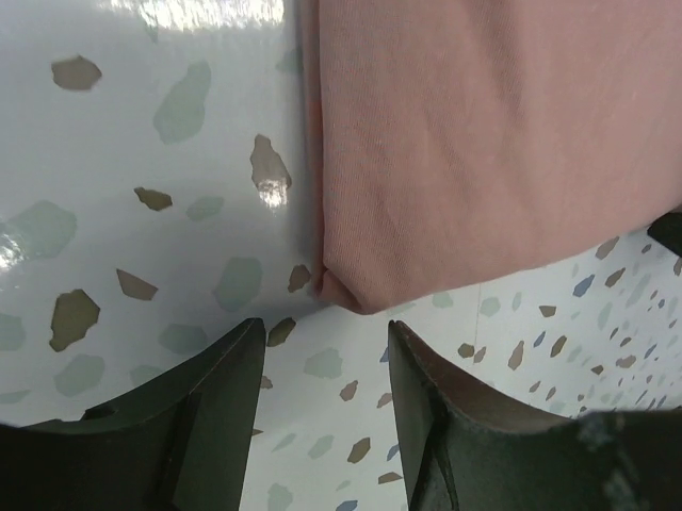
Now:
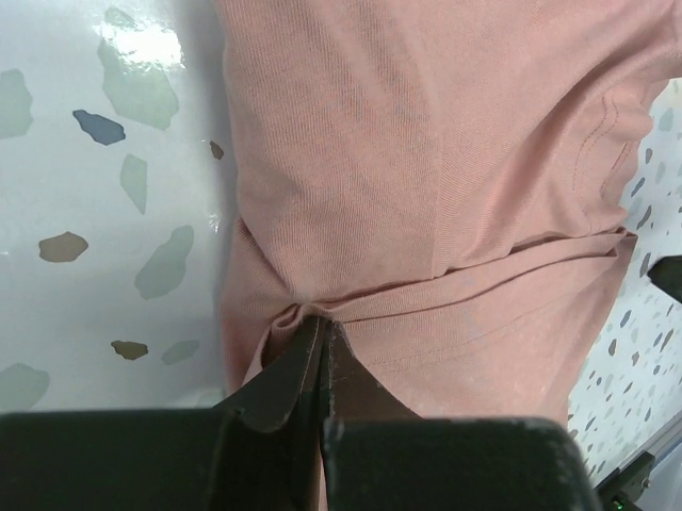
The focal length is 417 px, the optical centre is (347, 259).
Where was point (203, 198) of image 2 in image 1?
[218, 30]
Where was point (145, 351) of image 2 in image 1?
[169, 203]
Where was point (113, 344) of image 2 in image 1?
[136, 190]
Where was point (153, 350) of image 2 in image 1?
[178, 203]
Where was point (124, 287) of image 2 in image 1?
[142, 127]
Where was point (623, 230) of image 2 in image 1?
out of view
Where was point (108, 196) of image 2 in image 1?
[117, 17]
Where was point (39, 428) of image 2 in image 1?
on the gripper
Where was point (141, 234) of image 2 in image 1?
[155, 67]
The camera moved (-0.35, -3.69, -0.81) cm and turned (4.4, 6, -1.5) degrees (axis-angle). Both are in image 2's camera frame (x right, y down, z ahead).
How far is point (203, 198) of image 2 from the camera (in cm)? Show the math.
In image 1: (218, 30)
Lens distortion: small
Corrected for the turn = (218, 30) rotated by (-4.4, -6, 1.5) degrees = (180, 59)
Disparity in y = 59 − 198 = -139 px
Pixels from centre = 59 − 259 = -200 px
Depth = (focal length × move down − pixels from centre × move ahead) / disparity = (417 × (-3.69) − (-200) × (-0.81)) / (-139) = (-1538.73 − 162) / (-139) = -1700.73 / (-139) = 12.2 cm
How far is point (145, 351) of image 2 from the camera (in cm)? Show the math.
In image 1: (169, 203)
Lens distortion: small
Corrected for the turn = (169, 203) rotated by (-4.4, -6, 1.5) degrees = (118, 228)
Disparity in y = 228 − 351 = -123 px
Pixels from centre = 228 − 259 = -31 px
Depth = (focal length × move down − pixels from centre × move ahead) / disparity = (417 × (-3.69) − (-31) × (-0.81)) / (-123) = (-1538.73 − 25.11) / (-123) = -1563.84 / (-123) = 12.7 cm
